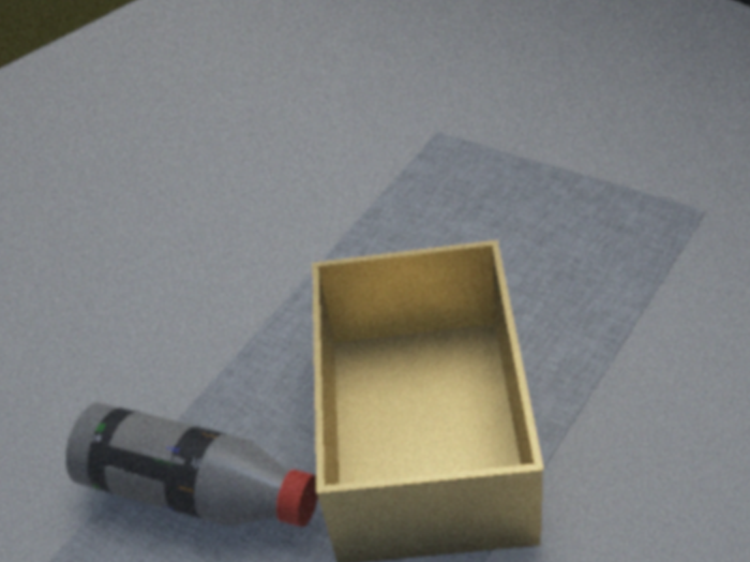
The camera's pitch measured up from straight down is 45°.
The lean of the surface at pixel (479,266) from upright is 0°.
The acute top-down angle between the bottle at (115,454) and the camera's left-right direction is 20°.
